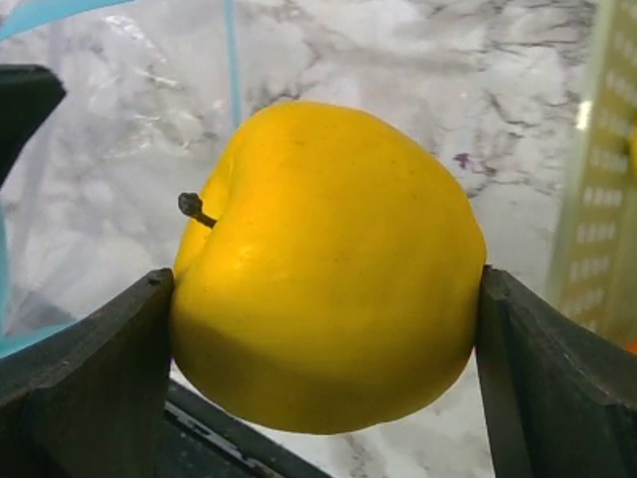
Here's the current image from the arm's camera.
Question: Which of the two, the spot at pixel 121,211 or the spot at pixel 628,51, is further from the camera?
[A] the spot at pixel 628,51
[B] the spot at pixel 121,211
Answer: B

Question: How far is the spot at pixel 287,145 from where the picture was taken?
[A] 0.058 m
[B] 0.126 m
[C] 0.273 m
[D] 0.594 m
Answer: B

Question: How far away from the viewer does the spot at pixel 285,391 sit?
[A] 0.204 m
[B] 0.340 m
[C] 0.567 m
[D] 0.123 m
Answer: D

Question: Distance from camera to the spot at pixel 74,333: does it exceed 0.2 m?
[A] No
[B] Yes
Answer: A

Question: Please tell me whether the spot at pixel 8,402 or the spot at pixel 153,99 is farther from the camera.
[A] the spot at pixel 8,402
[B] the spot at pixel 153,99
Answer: B

